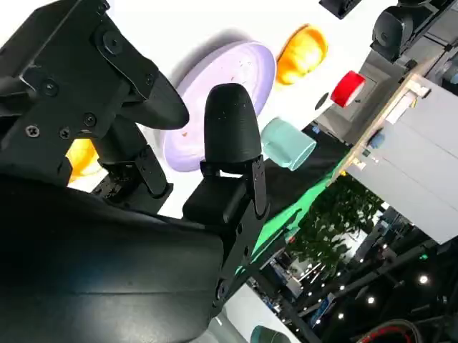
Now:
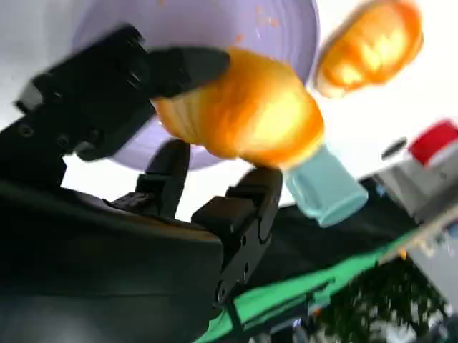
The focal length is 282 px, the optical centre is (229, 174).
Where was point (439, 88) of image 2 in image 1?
[341, 56]
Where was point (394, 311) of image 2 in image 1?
[347, 221]
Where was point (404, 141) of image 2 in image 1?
[328, 93]
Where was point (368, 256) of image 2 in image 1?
[320, 183]
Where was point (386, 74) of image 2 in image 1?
[312, 70]
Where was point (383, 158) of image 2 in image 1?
[316, 110]
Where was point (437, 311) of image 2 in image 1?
[377, 210]
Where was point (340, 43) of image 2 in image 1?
[283, 60]
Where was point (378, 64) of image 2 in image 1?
[307, 67]
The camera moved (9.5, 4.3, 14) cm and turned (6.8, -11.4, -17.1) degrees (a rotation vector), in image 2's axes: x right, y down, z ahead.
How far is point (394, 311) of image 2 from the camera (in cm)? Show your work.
Same point in image 1: (347, 221)
Lens distortion: small
Without the rotation = (347, 221) rotated by (-6.8, 11.4, 17.1) degrees = (397, 310)
Disparity in x = 397 − 394 = 3 px, too small to triangulate
Depth by eye ≈ 354.2 cm
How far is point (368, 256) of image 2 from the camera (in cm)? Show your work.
Same point in image 1: (320, 183)
Lens distortion: small
Without the rotation = (320, 183) rotated by (-6.8, 11.4, 17.1) degrees = (376, 257)
Disparity in x = 376 − 368 = 8 px, too small to triangulate
Depth by eye ≈ 94.9 cm
